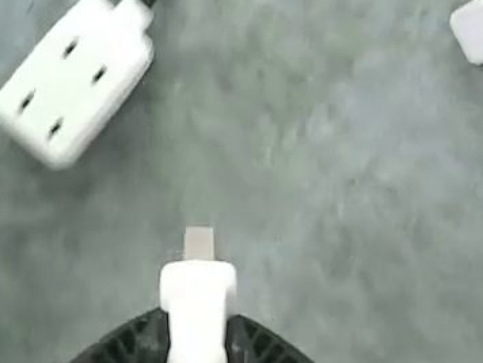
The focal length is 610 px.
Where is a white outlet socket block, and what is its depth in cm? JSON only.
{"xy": [69, 79], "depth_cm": 19.4}
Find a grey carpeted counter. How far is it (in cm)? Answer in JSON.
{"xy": [365, 248], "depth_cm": 22.6}
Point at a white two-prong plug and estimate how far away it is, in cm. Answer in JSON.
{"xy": [197, 287], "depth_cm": 12.8}
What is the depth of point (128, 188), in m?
0.22
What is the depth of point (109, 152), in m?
0.22
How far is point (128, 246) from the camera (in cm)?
22.0
